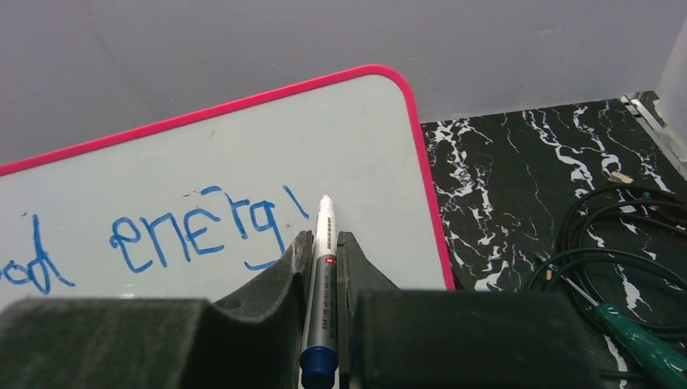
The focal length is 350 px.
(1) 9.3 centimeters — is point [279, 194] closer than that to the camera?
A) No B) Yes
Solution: A) No
